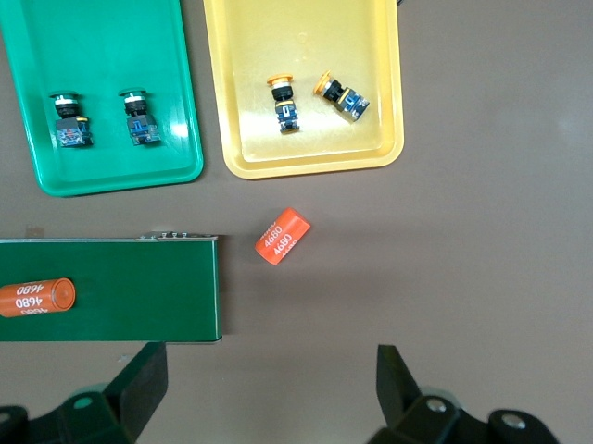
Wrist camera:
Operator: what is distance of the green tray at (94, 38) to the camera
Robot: 52.2 centimetres or so.
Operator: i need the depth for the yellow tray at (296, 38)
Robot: The camera is 52.2 centimetres from the yellow tray at (296, 38).
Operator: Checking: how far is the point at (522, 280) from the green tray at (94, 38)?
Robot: About 76.1 centimetres apart.
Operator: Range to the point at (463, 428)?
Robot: I'd say 9.9 centimetres.
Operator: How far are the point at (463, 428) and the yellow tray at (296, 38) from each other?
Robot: 53.7 centimetres or so.
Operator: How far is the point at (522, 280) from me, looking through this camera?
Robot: 57.9 centimetres or so.
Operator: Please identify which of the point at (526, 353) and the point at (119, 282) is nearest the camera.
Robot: That would be the point at (119, 282).
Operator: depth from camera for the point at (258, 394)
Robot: Estimated at 60.9 centimetres.
